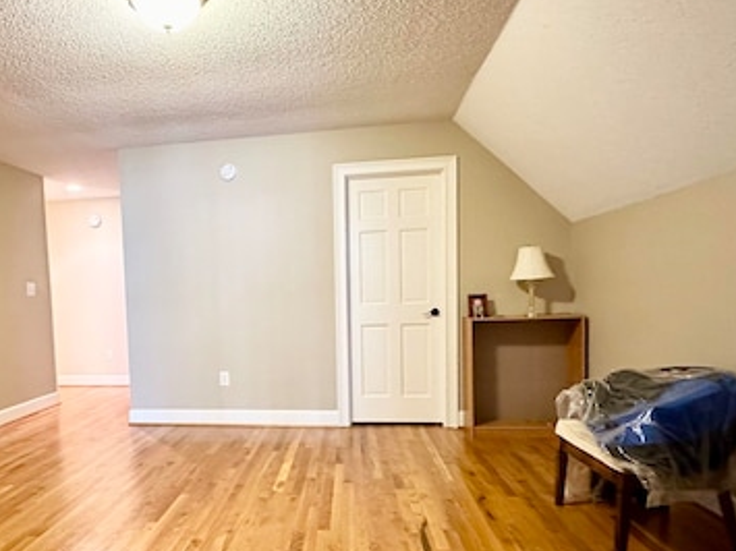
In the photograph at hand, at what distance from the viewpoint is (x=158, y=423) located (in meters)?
4.13

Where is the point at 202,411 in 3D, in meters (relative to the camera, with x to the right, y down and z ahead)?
(-1.44, 1.17, 4.18)

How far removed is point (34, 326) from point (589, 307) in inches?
189

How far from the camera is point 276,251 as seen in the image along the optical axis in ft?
13.8

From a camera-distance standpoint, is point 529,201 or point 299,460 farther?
point 529,201

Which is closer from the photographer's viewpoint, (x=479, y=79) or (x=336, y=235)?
(x=479, y=79)

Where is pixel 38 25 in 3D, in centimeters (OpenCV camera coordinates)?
(-152, -114, 227)

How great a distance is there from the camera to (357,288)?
4.24 m

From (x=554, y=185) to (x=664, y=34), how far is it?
1736mm

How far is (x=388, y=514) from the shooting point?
2.49 metres

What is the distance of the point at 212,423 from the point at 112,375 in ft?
8.82

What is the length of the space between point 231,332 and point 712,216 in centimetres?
309

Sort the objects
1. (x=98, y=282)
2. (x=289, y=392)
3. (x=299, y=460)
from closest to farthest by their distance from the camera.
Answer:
(x=299, y=460) < (x=289, y=392) < (x=98, y=282)

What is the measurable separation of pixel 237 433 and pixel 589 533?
2478 millimetres

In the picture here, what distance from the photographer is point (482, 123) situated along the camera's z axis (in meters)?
3.95

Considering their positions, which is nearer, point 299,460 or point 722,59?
point 722,59

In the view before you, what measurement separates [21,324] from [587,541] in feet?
15.4

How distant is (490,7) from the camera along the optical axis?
265 cm

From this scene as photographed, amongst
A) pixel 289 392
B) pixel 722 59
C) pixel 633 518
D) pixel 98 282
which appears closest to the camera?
pixel 722 59

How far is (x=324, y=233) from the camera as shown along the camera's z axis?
4209 millimetres

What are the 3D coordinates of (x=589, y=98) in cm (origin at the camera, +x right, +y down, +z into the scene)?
(101, -82, 293)

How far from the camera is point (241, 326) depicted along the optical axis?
13.8 ft

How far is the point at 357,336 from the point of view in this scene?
167 inches
